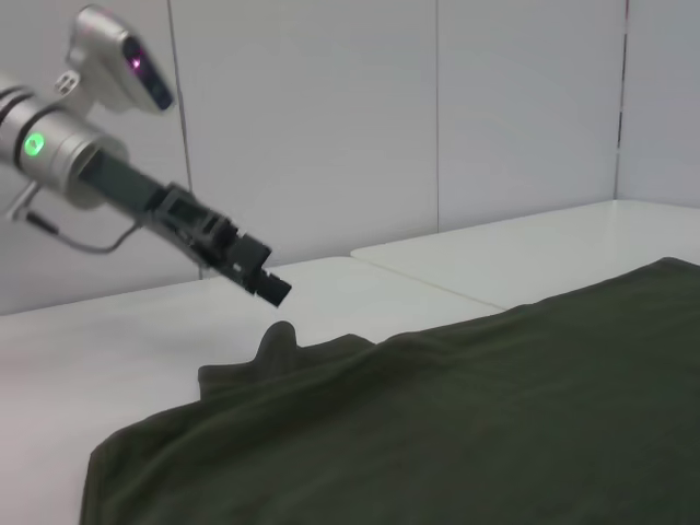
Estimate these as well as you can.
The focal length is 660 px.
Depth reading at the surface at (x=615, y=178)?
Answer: 123 centimeters
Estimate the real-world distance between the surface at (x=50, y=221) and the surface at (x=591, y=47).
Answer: 90 centimeters
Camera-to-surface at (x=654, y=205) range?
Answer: 118 centimeters
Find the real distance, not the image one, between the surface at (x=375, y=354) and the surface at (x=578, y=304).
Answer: 25 centimeters
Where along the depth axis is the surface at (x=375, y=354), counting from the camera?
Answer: 53 centimeters
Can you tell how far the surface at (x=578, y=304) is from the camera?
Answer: 66 centimeters
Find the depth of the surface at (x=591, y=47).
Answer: 114 centimeters
